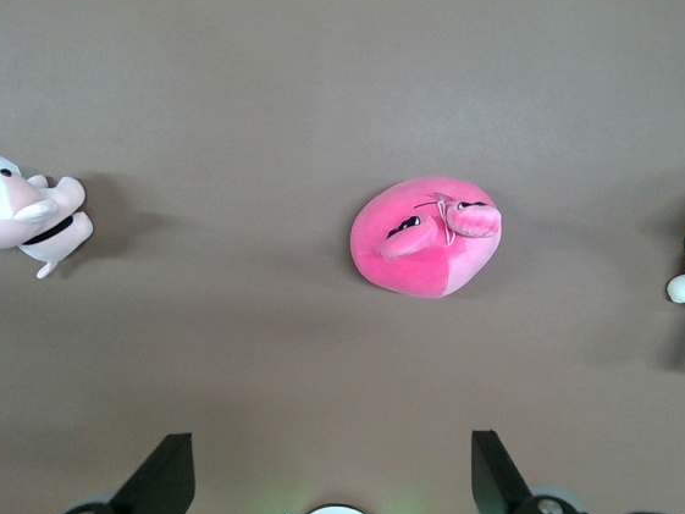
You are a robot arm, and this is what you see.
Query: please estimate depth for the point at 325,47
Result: 63.4 centimetres
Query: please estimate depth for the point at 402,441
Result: 72.0 centimetres
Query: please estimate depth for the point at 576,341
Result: 67.2 centimetres
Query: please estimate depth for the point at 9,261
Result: 72.0 centimetres
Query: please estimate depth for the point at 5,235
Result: 57.3 centimetres
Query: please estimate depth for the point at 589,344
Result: 67.1 centimetres
